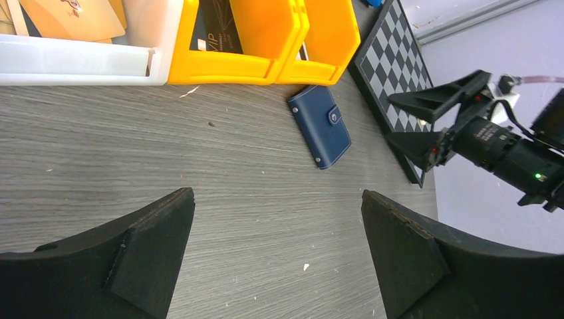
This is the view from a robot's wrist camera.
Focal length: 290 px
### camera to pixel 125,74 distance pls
Approximately 19.6 cm.

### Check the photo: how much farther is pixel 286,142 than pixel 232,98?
Approximately 5.1 cm.

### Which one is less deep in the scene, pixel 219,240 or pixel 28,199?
Pixel 28,199.

